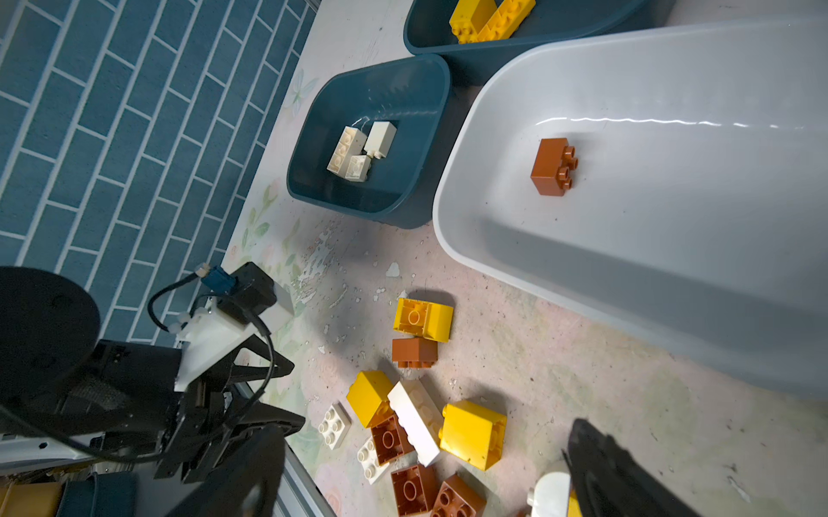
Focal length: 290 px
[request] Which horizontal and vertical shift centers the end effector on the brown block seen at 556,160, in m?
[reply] right 0.106 / up 0.058
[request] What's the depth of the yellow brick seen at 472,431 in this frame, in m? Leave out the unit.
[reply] 0.215
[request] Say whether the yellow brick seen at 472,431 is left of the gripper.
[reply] no
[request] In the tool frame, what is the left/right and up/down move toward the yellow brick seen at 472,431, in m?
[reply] right 0.040 / down 0.108
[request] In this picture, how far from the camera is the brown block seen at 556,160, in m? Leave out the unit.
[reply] 0.223
